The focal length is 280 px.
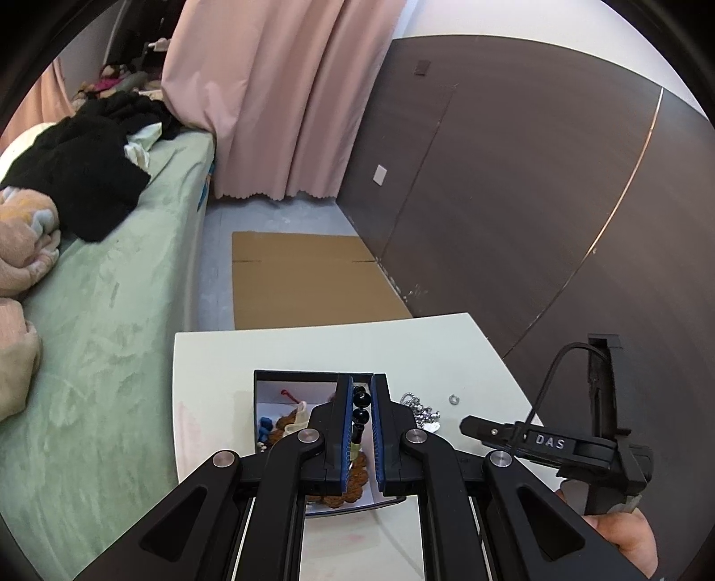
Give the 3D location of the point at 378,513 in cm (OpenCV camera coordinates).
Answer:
(1.7, 17.6, 19.1)

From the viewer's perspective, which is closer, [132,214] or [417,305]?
[132,214]

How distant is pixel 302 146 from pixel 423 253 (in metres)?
0.872

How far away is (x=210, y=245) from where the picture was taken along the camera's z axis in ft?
3.393

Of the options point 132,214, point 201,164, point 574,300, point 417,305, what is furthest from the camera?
point 417,305

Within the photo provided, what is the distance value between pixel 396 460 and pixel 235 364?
0.747ft

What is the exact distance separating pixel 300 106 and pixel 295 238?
0.679 metres

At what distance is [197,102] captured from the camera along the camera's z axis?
0.753 m

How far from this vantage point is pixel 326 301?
101.4cm

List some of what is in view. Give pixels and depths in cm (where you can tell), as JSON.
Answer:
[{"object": "black box", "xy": [268, 377], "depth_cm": 20.4}, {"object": "beaded bracelet", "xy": [361, 409]}]

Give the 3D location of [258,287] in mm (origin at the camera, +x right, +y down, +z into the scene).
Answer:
(-368, -85, 954)

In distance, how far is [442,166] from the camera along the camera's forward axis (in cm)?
87.5

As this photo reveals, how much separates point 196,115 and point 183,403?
120.4 centimetres

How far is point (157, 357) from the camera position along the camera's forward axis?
0.230 metres

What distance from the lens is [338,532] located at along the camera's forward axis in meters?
0.169

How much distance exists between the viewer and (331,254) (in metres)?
1.239

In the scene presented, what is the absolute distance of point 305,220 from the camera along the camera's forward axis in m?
1.414

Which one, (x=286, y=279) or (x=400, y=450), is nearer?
(x=400, y=450)
